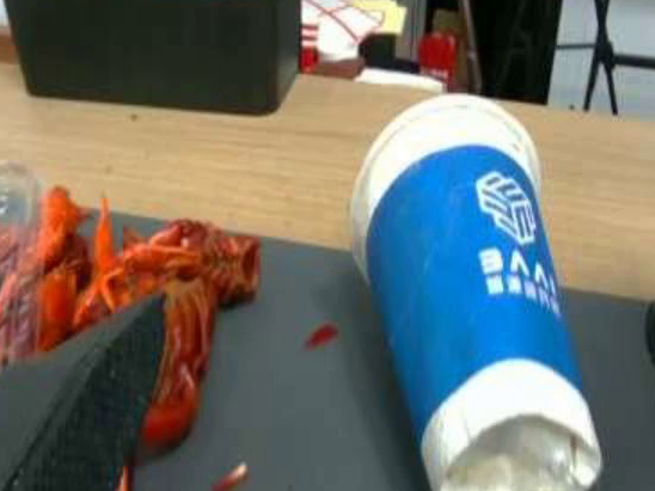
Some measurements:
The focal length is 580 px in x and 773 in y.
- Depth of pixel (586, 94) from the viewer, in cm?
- Estimated at 223.1 cm.
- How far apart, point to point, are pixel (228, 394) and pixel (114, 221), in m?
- My estimate is 0.150 m.
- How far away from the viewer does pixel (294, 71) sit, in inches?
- Somewhere near 21.8 in.
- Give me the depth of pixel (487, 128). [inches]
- Close to 9.6 in.
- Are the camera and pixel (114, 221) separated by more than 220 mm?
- yes
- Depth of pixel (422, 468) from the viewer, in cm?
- That's 22.9 cm.
